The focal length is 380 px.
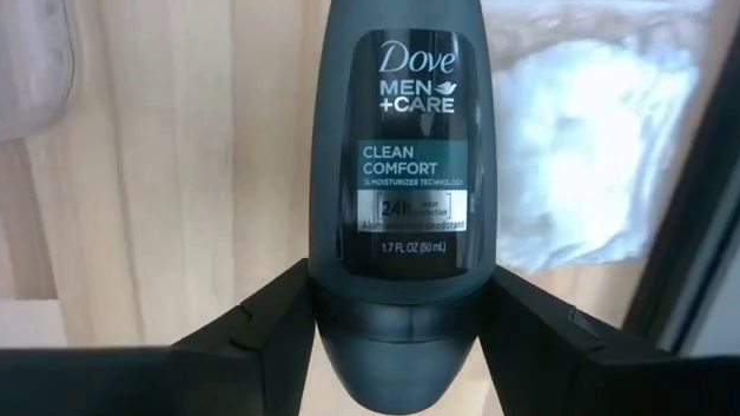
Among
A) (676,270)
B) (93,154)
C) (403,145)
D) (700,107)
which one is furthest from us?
(676,270)

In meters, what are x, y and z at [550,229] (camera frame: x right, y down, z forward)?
(0.072, 0.008, 0.152)

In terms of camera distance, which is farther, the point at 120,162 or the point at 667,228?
the point at 667,228

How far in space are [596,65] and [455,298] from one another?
4.10 inches

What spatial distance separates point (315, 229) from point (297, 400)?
0.125 feet

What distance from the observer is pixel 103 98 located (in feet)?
0.394

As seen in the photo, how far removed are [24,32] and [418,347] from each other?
5.63 inches

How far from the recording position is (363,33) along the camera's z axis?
0.270 feet

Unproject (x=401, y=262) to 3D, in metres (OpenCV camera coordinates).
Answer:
(0.007, 0.012, 0.085)

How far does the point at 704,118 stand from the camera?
15.5cm

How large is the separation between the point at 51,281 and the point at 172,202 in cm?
5.5

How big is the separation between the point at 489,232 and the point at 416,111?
3.4 centimetres

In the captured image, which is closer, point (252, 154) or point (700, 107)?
point (252, 154)

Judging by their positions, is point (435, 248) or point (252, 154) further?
point (252, 154)

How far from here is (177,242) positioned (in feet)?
0.458

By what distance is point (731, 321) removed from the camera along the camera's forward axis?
0.586ft

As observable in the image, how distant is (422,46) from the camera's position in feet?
0.270

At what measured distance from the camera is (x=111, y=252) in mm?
137

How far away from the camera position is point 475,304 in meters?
0.092

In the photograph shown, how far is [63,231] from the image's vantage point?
5.19 inches

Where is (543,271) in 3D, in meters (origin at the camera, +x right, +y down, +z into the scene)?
(0.077, 0.028, 0.170)

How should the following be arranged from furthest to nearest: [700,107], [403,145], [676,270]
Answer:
[676,270]
[700,107]
[403,145]
